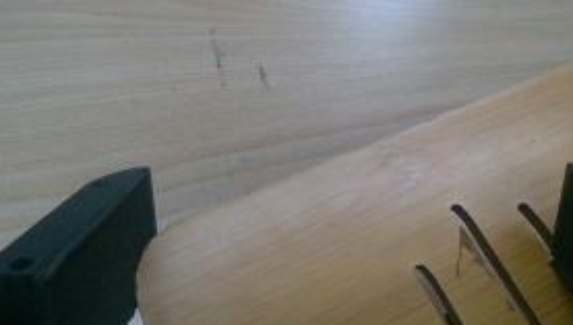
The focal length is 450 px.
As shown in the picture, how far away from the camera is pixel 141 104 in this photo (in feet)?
0.70

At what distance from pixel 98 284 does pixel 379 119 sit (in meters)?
0.18

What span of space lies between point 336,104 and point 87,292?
0.17 metres

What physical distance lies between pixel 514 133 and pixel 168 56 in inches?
7.09

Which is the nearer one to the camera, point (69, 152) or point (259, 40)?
point (69, 152)

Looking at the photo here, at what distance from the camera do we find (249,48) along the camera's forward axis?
24.2 centimetres

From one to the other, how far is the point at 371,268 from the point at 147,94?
0.16 metres

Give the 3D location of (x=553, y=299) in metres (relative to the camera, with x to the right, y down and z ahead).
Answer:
(0.052, 0.026, 0.084)

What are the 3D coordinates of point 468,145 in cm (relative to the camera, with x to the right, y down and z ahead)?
(4.0, -0.4, 9.7)

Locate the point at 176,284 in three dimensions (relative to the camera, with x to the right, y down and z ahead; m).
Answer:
(-0.020, 0.022, 0.082)

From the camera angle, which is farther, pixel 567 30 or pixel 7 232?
pixel 567 30

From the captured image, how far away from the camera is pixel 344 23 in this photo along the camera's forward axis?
262mm

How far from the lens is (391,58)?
0.820ft

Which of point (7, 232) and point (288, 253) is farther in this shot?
point (7, 232)

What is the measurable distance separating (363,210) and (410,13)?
220mm

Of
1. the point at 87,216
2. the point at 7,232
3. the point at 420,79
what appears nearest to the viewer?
the point at 87,216

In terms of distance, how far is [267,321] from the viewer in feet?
0.26

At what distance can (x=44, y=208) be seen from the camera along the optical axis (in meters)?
0.18

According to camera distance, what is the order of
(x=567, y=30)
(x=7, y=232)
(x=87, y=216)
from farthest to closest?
1. (x=567, y=30)
2. (x=7, y=232)
3. (x=87, y=216)

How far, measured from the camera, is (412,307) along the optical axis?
0.08 meters

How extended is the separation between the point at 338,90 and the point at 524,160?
143mm

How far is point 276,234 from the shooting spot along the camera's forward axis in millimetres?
85

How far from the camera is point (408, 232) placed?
8.8 centimetres
